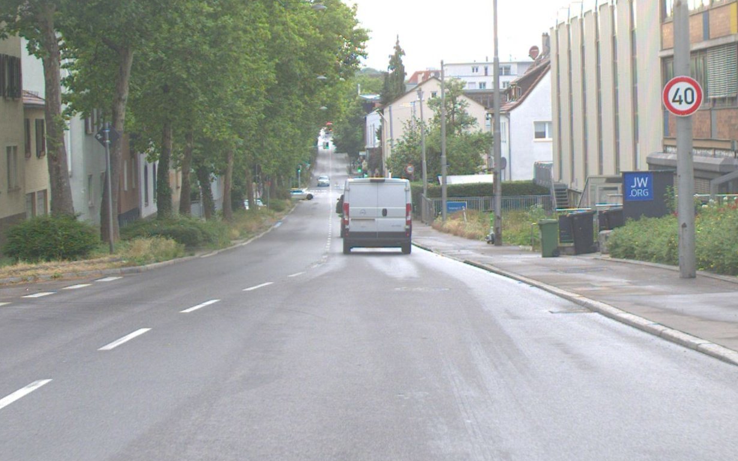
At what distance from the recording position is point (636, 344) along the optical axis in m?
19.4

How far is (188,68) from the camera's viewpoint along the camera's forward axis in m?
59.7

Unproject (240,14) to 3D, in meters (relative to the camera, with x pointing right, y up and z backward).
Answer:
(-3.80, 6.39, -61.17)

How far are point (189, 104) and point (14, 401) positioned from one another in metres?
46.0

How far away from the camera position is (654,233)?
41152mm

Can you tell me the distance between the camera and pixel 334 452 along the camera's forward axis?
1129cm

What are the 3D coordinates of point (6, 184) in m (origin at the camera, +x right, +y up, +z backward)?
(-11.13, 1.41, -63.30)

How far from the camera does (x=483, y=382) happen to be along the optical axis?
50.7 feet

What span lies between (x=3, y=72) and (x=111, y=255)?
23.6m

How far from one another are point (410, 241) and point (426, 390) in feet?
151

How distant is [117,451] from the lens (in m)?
11.4

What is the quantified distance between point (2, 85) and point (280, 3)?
41.8 ft

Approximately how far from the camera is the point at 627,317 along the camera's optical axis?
23.3 meters

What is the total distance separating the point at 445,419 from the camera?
13.0 metres

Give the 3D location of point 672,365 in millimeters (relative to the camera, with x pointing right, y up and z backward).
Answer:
(2503, -1102, -17007)

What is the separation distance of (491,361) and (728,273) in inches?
567

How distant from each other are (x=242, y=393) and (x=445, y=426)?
8.20 ft

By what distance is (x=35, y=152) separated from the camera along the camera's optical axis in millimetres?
68812
